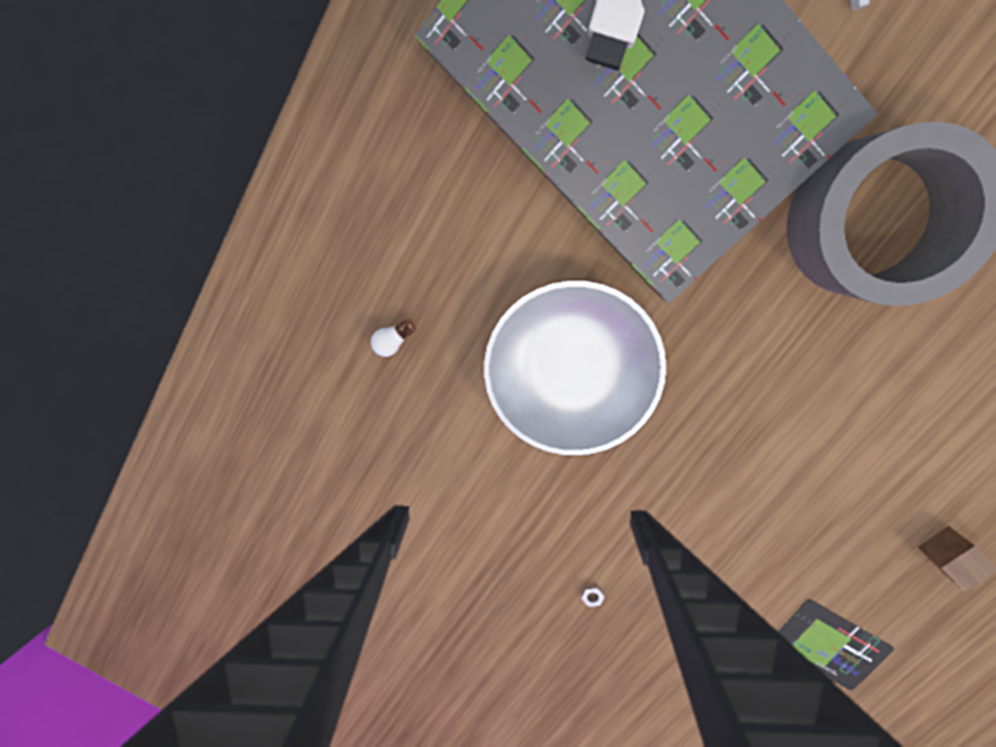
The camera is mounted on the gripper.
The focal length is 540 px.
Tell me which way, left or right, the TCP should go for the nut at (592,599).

Right.

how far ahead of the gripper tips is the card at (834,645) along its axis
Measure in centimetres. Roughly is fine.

22 cm.

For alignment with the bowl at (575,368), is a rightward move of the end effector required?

Yes.

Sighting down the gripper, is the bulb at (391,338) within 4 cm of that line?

No.

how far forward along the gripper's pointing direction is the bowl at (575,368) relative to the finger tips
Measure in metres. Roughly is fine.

0.24 m.

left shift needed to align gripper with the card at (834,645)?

No.

